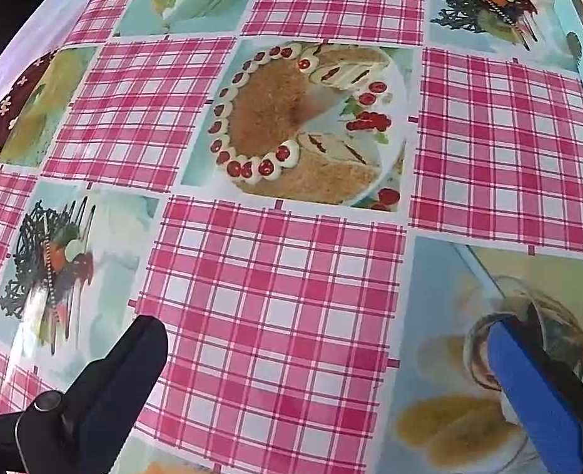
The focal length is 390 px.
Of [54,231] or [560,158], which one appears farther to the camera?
[54,231]

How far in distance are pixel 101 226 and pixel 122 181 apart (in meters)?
0.03

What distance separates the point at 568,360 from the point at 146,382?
0.17 meters

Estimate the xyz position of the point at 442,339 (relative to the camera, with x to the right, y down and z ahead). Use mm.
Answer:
(64, 45, 152)

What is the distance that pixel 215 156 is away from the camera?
0.670ft

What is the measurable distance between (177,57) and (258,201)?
0.446 feet

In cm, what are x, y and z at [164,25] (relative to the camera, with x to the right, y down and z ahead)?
(-10.3, -16.2, 25.8)

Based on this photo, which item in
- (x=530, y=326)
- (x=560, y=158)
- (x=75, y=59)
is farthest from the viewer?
(x=75, y=59)

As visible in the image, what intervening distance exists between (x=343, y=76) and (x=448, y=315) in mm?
145

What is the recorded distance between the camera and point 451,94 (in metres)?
0.19

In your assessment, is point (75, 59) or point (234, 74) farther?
point (75, 59)

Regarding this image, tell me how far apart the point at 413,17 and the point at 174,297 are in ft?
0.75

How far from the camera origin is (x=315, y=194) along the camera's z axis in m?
0.19

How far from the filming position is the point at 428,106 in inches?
7.58

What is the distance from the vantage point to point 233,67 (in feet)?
0.74

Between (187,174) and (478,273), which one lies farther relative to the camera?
(187,174)

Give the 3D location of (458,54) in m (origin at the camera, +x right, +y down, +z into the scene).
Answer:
(0.103, -0.113, 0.203)

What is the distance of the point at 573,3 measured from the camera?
7.29 inches

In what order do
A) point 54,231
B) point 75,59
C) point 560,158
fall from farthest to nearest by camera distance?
point 75,59 → point 54,231 → point 560,158

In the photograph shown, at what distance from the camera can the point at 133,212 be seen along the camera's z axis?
203 millimetres

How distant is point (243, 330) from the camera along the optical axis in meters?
0.17

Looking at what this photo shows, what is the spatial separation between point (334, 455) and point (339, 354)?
45mm

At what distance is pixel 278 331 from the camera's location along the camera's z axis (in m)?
0.17
